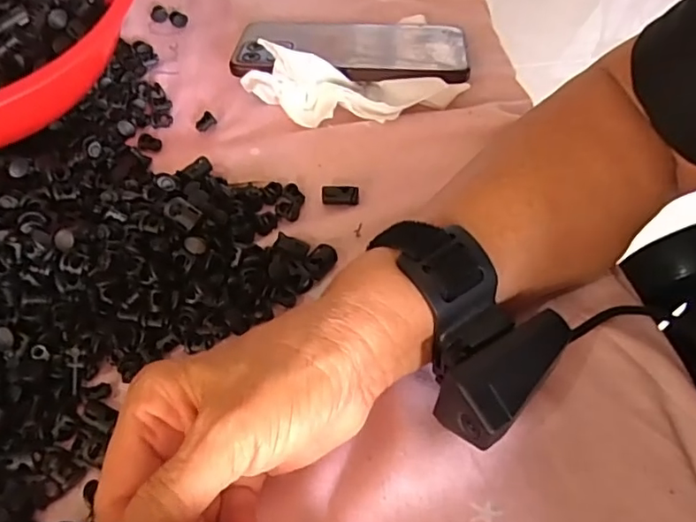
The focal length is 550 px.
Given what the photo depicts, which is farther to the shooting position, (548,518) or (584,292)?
(584,292)

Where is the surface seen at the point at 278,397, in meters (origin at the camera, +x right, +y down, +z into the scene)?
(-0.025, 0.048, 0.193)

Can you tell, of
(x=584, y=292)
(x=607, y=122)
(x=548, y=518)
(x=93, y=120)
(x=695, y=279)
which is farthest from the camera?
(x=93, y=120)

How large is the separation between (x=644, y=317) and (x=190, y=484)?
242mm

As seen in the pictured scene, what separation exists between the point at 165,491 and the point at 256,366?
50 mm

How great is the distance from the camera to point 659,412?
273 mm

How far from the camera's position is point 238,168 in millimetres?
346

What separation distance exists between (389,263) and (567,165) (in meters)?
0.103

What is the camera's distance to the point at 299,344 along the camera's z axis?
20.8cm

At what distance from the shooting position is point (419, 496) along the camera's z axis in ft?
0.821

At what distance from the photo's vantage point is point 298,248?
0.310 meters

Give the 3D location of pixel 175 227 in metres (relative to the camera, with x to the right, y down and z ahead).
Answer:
(-0.093, -0.018, 0.295)

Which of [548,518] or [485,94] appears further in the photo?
[485,94]

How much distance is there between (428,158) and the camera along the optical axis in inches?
14.07

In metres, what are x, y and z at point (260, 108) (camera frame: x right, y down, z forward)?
(-0.061, -0.106, 0.381)

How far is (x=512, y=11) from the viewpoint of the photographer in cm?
157.9

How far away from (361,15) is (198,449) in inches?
14.65

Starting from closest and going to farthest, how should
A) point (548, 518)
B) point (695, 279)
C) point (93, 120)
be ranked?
point (548, 518) < point (695, 279) < point (93, 120)

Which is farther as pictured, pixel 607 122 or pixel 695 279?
pixel 695 279

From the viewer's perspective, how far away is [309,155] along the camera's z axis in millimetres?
352

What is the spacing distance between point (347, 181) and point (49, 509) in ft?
0.774

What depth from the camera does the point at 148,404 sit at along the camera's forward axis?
0.669 ft

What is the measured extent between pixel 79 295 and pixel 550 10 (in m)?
1.682
